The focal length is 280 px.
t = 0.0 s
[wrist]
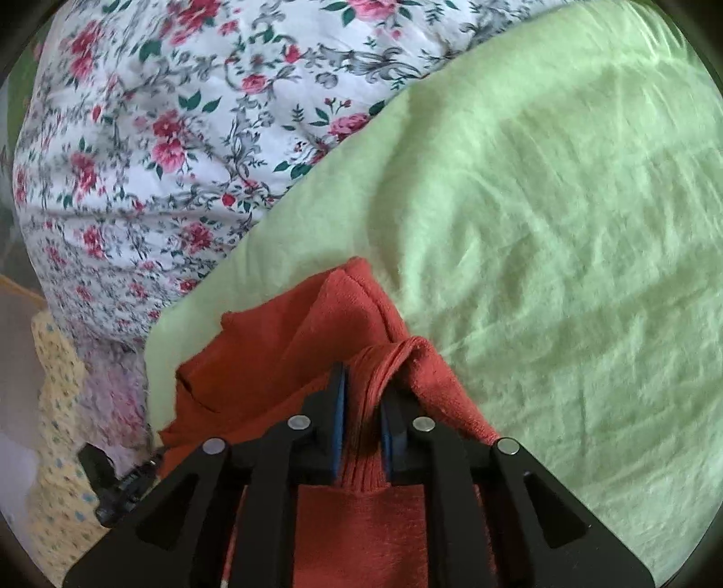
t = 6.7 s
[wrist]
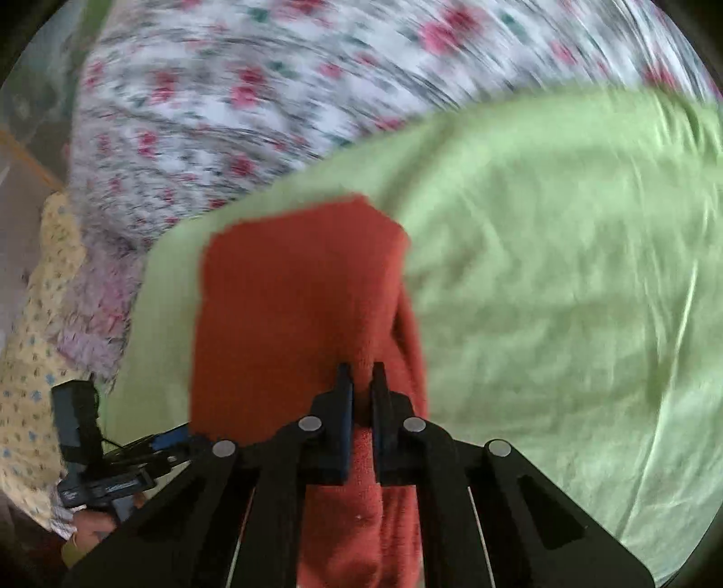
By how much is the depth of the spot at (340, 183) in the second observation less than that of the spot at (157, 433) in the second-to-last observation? 20.1cm
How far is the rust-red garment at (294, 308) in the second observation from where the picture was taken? 15.5cm
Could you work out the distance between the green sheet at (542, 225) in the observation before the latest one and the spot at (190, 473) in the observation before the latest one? 15.4cm
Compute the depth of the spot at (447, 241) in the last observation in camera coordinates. 17.1cm
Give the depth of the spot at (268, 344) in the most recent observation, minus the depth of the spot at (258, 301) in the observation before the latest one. -6.4cm
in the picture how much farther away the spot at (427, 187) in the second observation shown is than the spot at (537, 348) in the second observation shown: 4.8cm
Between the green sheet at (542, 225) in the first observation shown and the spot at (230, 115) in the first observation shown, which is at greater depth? the spot at (230, 115) in the first observation shown
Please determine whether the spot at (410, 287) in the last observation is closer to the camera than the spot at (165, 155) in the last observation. yes
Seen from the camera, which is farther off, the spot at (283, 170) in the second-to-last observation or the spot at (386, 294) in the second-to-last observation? the spot at (283, 170) in the second-to-last observation
